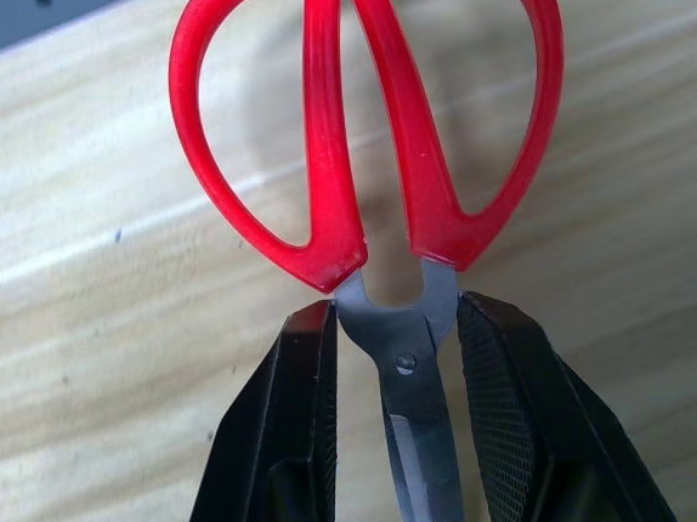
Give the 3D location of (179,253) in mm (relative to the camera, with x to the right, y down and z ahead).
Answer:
(-55, -3, 156)

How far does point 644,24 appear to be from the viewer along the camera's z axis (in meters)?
0.150

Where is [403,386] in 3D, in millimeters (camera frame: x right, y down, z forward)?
(11, 25, 95)

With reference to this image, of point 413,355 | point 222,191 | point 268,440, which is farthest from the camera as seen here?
point 222,191

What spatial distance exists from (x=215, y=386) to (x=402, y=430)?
7.0cm

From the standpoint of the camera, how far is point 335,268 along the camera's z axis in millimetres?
97

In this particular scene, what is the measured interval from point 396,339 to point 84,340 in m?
0.114

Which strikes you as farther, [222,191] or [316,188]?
[222,191]

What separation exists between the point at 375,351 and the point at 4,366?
0.446 feet

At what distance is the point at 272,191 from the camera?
15.3 cm

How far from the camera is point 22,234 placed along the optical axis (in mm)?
165

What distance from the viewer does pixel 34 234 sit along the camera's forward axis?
16.5 centimetres

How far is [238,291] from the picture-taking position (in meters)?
0.148

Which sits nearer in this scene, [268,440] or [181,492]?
[268,440]

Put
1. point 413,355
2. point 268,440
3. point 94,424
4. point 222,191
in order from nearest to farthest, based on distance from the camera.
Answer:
point 268,440 → point 413,355 → point 222,191 → point 94,424

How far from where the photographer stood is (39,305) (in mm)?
161

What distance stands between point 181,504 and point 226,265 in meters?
0.071

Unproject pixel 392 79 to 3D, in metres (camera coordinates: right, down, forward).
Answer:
(0.009, -0.037, 0.097)

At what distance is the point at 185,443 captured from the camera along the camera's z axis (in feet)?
0.463

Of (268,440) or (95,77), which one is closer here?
(268,440)

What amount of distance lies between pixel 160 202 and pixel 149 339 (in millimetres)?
45

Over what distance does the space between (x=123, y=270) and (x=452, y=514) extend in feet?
0.408

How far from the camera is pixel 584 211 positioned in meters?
0.136
